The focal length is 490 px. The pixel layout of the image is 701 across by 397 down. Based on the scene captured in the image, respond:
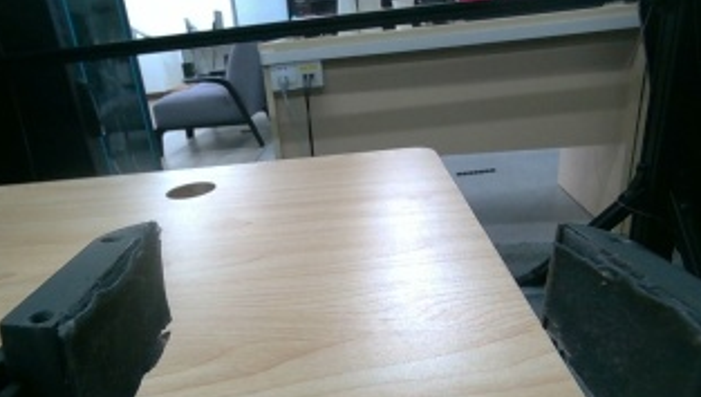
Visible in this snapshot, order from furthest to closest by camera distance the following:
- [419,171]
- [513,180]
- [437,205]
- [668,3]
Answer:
[513,180] → [668,3] → [419,171] → [437,205]

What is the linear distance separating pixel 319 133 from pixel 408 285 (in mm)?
1437

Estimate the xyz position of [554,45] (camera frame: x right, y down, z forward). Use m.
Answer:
(0.632, -0.474, 1.588)

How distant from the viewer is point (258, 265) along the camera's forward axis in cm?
31.2

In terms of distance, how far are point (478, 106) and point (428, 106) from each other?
0.529ft

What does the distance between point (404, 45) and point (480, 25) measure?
0.768 feet

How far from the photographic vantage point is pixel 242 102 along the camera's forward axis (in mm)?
3523

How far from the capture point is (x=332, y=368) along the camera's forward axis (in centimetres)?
21.2

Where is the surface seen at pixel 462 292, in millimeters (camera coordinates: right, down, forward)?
(60, 51, 265)

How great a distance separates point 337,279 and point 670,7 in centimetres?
130.9

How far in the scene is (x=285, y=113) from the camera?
1655 mm

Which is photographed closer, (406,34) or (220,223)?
(220,223)

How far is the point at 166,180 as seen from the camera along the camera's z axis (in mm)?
525

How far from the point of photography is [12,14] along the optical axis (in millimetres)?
1356

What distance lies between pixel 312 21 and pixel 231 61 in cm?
243.7

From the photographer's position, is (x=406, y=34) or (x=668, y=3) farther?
(x=406, y=34)

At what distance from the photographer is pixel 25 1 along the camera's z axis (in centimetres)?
137.6

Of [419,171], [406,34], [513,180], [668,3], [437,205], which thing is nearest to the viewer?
[437,205]

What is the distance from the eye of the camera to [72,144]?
4.991ft

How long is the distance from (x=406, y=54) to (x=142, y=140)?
1210 mm

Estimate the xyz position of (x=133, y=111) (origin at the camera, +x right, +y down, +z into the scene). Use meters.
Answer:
(-0.926, -0.373, 2.027)

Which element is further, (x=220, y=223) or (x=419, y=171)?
(x=419, y=171)

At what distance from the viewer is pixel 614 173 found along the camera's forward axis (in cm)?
174.9
